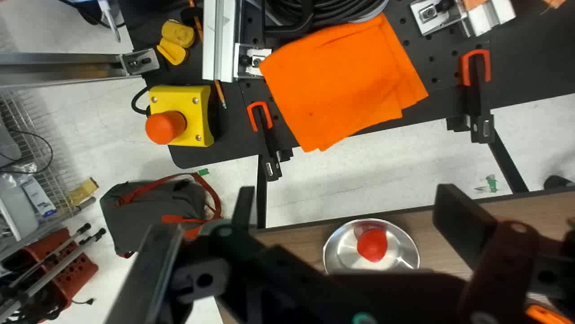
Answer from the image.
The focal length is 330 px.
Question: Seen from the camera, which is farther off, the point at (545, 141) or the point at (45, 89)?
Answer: The point at (45, 89) is farther.

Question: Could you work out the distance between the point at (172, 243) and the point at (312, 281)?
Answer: Somewhere around 4.9 cm.

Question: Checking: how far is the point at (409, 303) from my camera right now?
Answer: Looks like 8.4 cm.

